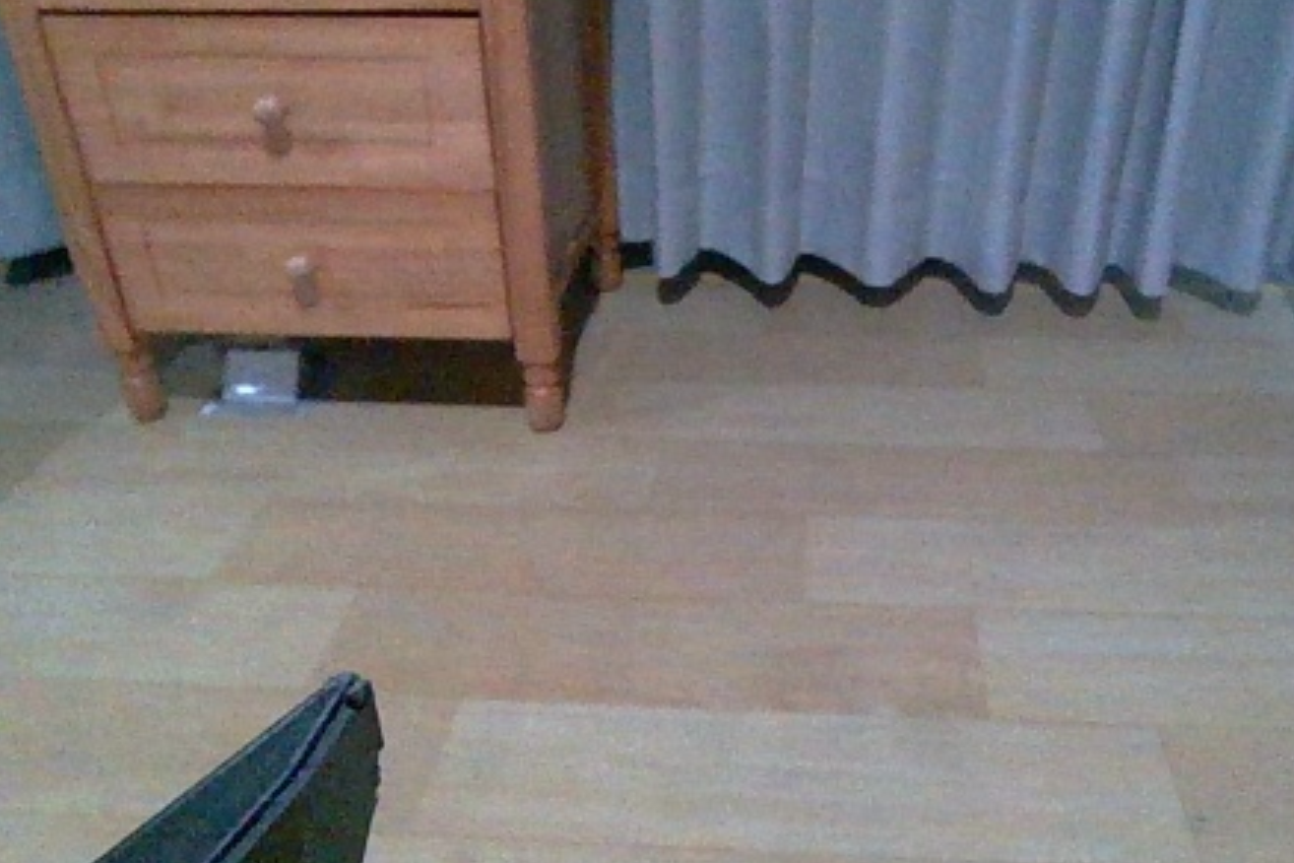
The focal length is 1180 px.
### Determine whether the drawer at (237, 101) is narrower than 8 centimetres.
no

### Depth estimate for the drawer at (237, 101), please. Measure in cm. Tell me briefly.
Estimated at 97.1 centimetres.

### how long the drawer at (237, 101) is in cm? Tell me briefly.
It's 35.2 centimetres long.

